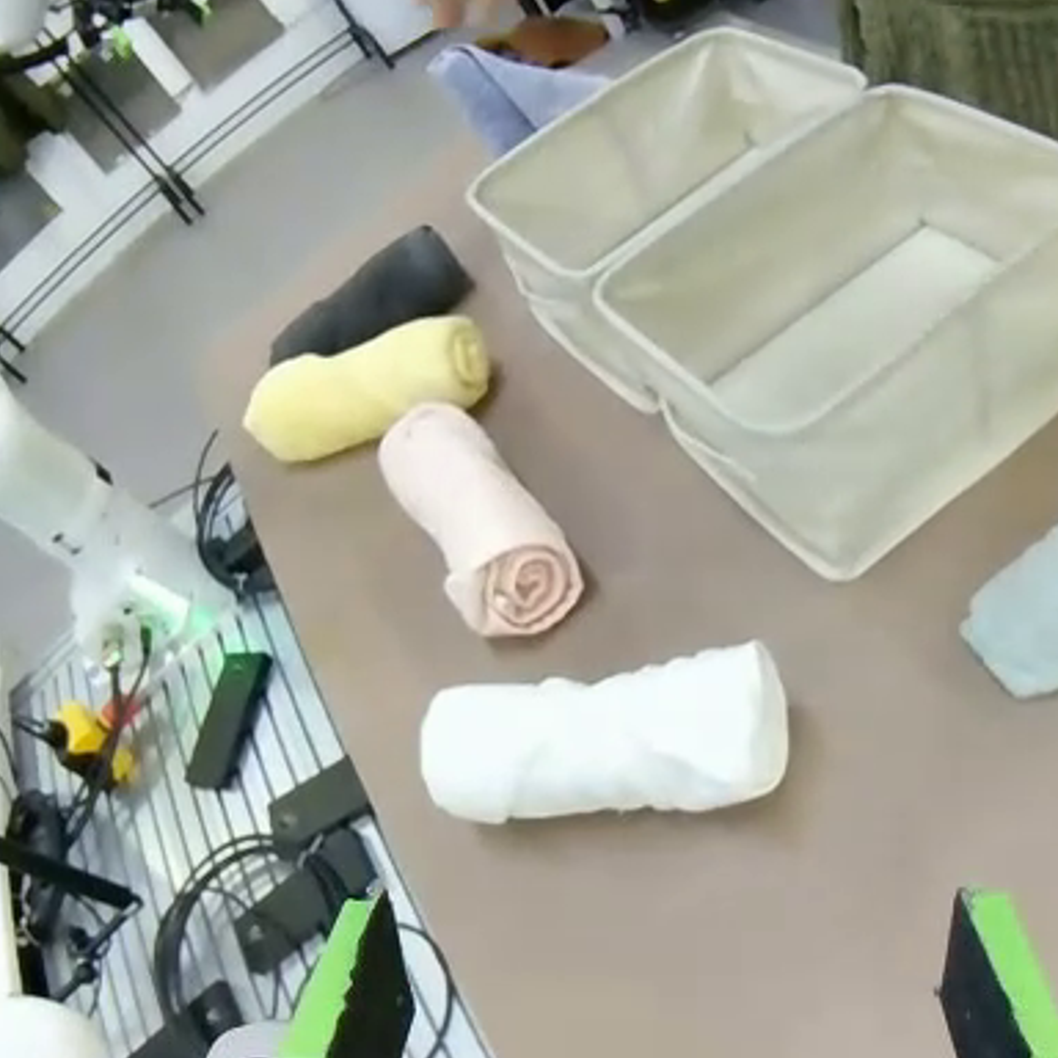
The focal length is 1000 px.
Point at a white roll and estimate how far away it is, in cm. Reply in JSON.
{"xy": [687, 734], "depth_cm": 51.6}
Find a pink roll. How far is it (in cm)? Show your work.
Location: (516, 582)
Endpoints: (438, 547), (525, 489)
Apparent size = sqrt((525 - 438)^2 + (547 - 489)^2) = 105 px
Real size ≈ 7.1 cm
Distance = focal length * real size / apparent size = 1000 * 7.1 / 105 = 67.6 cm
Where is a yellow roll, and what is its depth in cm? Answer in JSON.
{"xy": [312, 403], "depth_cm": 82.5}
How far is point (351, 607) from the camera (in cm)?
77.8
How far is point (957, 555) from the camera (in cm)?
59.5
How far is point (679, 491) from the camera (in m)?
0.70
